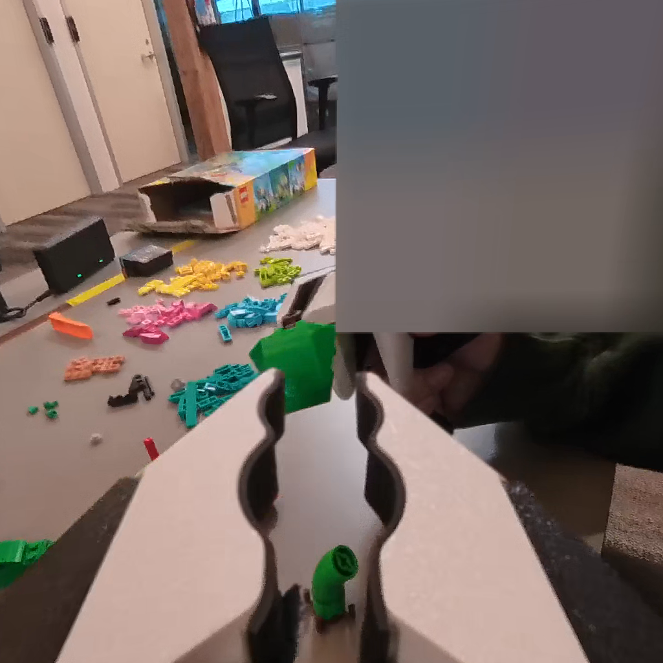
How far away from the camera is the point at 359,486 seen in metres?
0.31

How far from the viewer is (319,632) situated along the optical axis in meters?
0.22

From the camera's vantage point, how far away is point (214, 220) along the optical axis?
811 millimetres

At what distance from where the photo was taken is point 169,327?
54.4 cm

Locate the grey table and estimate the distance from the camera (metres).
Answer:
(22, 453), 0.374 metres

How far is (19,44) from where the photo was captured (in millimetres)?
4136

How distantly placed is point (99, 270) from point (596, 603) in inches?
29.99

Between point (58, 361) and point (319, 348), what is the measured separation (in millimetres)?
426

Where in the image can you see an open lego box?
(237, 195)

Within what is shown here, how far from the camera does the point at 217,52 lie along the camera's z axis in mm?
2805

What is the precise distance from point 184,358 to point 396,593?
0.44m

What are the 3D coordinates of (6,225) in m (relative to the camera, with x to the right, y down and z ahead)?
(-2.447, -0.748, 4.087)

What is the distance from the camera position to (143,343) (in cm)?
51.8

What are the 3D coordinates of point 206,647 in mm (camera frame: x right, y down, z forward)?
(-16, 40, 59)

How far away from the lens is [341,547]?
217 millimetres
